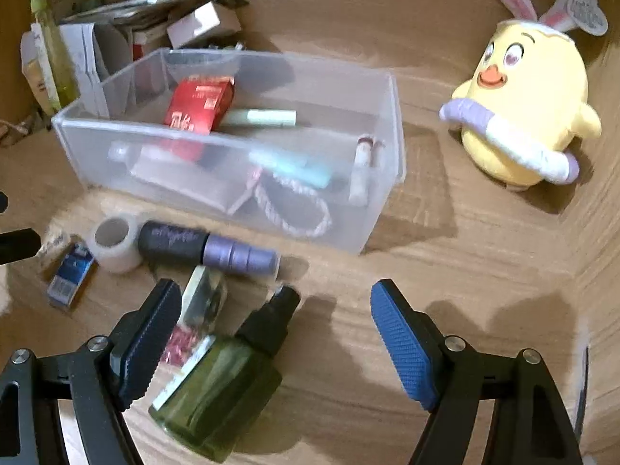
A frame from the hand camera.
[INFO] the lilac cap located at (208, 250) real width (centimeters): 2
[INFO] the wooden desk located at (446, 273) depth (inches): 7
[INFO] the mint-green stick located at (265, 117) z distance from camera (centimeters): 29
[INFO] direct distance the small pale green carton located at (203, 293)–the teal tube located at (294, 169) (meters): 0.08
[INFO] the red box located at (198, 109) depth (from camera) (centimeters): 26
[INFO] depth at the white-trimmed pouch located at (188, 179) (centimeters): 19
